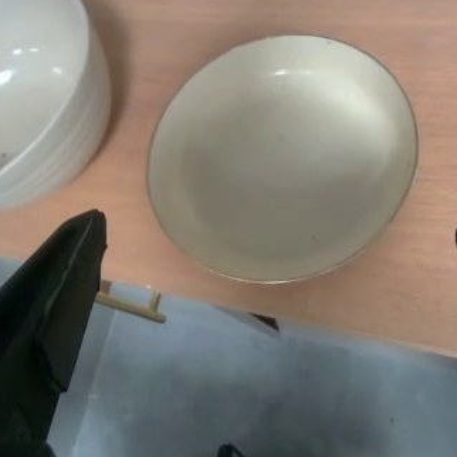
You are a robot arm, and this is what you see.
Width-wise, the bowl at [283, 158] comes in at 0.159 metres.
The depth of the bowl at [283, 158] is 0.294 metres.
